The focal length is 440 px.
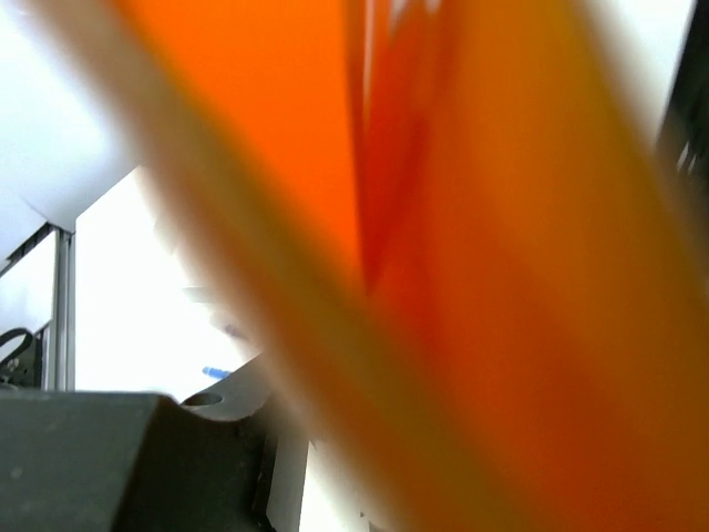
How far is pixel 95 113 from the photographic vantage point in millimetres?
608

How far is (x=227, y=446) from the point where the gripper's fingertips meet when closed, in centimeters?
10.1

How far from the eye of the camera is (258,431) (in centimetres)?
5.9

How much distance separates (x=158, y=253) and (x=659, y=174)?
0.491 metres

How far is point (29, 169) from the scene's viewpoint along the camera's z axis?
62.5 cm

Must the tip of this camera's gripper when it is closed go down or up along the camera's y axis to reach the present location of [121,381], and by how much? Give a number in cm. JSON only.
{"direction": "down", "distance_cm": 9.8}

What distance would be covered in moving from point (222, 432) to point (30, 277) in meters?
0.780

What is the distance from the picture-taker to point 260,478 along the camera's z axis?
6.2 centimetres

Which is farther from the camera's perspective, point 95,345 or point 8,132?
point 8,132

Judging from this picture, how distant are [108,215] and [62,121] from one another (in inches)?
5.48

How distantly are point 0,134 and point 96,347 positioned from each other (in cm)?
33.7

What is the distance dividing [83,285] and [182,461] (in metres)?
0.640

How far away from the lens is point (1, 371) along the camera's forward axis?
554 mm

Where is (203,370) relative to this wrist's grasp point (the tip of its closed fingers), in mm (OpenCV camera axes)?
(-135, 75, 255)

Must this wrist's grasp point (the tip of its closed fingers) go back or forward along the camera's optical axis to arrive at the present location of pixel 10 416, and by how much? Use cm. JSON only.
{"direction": "back", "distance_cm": 11.6}

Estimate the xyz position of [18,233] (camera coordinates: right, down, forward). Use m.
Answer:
(-0.540, -0.063, 0.688)

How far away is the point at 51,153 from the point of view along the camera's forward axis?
0.623m

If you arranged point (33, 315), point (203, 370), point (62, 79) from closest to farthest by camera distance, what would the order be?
point (203, 370) → point (62, 79) → point (33, 315)

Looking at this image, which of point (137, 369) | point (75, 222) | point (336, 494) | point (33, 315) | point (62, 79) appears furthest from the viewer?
point (75, 222)

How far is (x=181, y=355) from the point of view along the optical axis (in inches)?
16.85

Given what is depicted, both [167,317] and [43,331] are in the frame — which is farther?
[43,331]

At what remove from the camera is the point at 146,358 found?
0.449 meters

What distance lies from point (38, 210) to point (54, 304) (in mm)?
180

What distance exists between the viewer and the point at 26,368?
54.2cm

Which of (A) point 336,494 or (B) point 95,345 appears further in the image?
(B) point 95,345

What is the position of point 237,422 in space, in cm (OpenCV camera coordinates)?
(-1.3, 1.6, 4.7)

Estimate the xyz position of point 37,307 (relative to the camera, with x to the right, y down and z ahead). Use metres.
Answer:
(-0.449, 0.050, 0.607)
